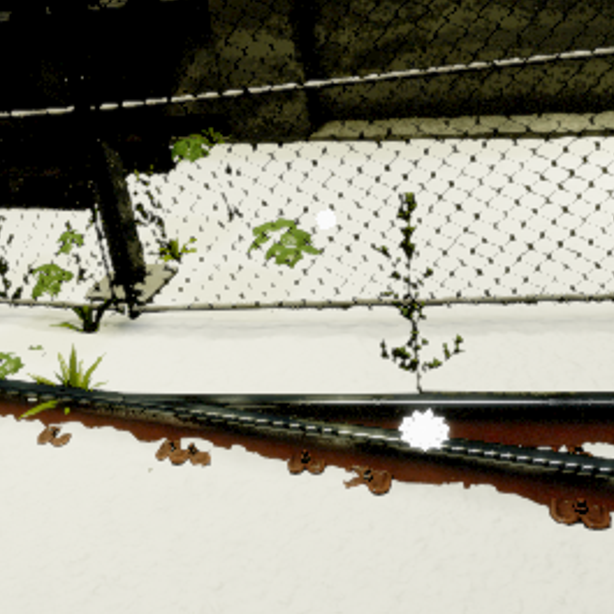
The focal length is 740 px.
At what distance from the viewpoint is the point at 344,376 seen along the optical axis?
12.9 feet

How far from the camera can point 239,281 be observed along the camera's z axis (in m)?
5.34

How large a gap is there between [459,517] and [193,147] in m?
5.75

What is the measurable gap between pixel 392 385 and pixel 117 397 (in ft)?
4.46

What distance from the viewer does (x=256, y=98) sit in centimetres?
787

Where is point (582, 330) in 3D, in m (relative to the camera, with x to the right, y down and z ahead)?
(1.42, 0.09, 4.23)

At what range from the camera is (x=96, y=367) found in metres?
3.92

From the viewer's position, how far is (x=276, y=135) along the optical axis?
8031mm

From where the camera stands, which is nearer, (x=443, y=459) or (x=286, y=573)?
(x=286, y=573)

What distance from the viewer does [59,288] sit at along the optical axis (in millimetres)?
5450

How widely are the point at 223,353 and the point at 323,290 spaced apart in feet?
3.50

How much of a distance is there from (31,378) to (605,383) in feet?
9.72

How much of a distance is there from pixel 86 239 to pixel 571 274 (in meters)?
3.84

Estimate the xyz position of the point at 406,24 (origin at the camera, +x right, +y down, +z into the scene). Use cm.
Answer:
(99, -291, 747)

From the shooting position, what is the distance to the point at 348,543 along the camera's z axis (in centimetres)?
302

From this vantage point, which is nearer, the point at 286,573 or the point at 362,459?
the point at 286,573

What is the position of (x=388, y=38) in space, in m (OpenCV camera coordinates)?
(0.82, -2.82, 7.60)

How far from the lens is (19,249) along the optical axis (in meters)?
6.32

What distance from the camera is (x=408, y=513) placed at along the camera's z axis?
3112mm

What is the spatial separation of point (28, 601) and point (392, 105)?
20.9 ft
